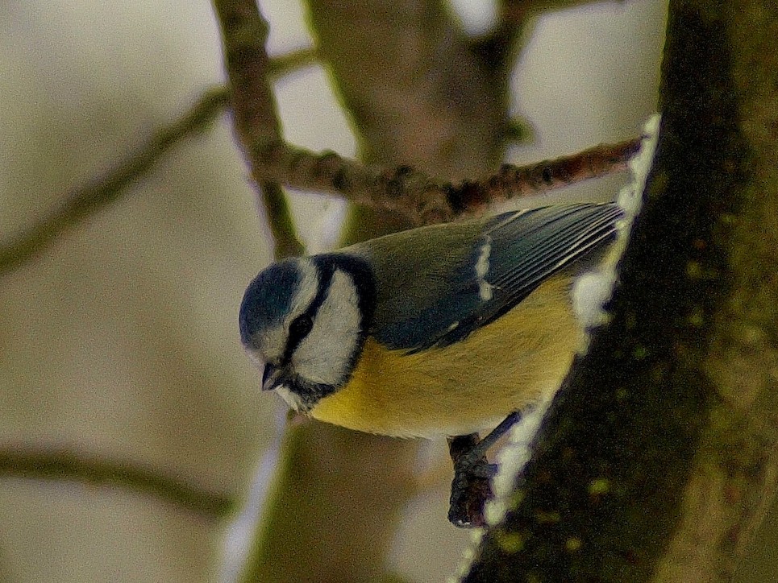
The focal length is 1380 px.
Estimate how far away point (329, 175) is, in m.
0.293
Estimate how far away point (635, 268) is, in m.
0.202
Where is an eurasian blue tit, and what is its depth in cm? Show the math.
Location: (427, 320)
Edges: (262, 364), (613, 236)
Span in pixels = sqrt((613 - 262)^2 + (364 - 236)^2) = 374 px
Actual span ≈ 8.2 cm
Distance from the camera = focal length * actual span / span in pixels = 1380 * 8.2 / 374 = 30.3 cm
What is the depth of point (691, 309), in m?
0.199
